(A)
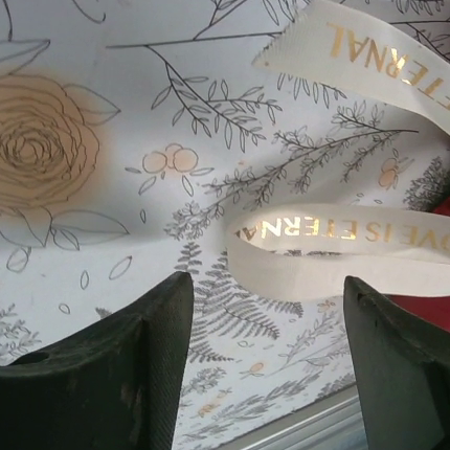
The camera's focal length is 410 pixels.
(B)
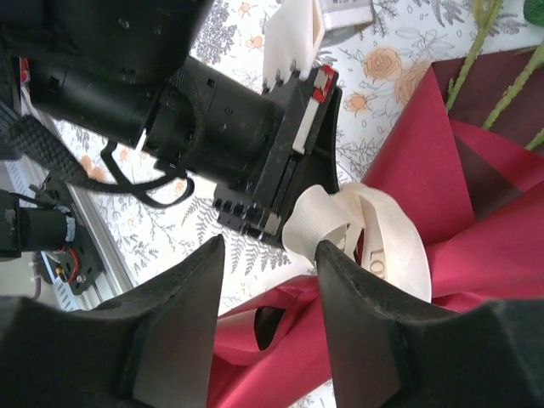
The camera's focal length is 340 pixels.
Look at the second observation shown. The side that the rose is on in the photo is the right.
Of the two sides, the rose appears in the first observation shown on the left.
